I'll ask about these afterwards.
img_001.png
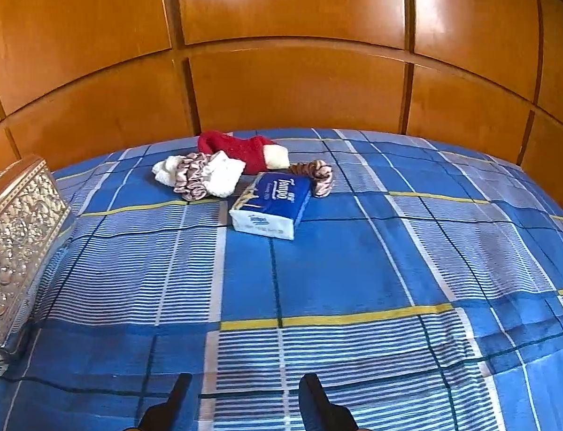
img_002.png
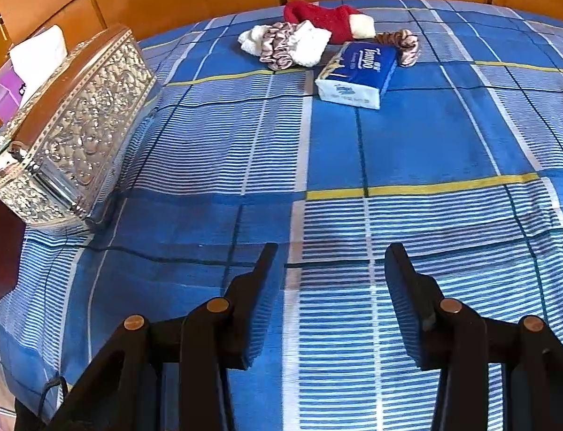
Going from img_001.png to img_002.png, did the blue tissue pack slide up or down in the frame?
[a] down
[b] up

b

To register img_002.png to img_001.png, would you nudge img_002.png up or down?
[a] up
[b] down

b

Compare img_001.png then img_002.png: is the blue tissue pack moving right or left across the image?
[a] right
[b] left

a

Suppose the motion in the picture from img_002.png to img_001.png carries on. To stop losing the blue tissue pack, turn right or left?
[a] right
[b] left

b

